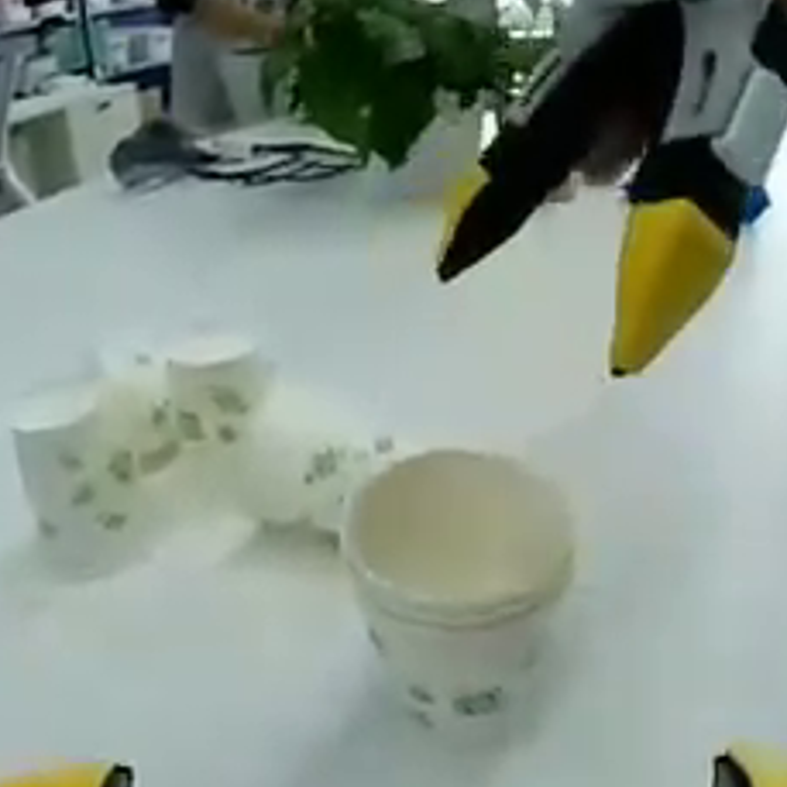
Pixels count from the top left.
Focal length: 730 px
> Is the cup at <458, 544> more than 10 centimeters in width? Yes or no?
no
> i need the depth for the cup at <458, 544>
around 23.9 centimeters
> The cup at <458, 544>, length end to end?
around 9.5 centimeters
